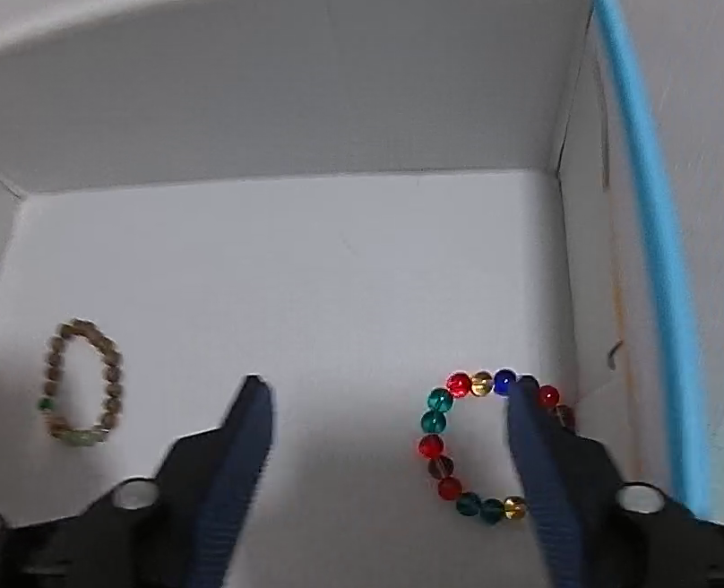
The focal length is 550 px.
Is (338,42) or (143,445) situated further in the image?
(143,445)

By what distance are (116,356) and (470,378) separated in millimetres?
169

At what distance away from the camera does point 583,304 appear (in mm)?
201

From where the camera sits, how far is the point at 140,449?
0.780ft

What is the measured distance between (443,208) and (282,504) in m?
0.152

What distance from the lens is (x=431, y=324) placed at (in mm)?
236

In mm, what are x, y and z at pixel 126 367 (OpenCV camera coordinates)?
(-116, 38, 254)

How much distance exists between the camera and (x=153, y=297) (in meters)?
0.265

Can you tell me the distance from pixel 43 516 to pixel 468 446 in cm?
21.4

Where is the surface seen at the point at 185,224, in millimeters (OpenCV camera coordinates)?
(-93, -35, 277)

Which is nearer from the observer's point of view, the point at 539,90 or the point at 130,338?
the point at 539,90

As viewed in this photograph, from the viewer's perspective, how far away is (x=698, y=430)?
9.9 centimetres

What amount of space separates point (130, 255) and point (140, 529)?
0.757ft

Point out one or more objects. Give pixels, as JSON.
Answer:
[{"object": "colour bracelet", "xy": [485, 445]}]

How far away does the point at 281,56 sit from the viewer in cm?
19.8

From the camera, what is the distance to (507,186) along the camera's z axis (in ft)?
0.829

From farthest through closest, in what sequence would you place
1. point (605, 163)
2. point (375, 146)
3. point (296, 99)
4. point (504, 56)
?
point (375, 146) → point (296, 99) → point (504, 56) → point (605, 163)

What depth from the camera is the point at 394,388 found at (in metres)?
0.229
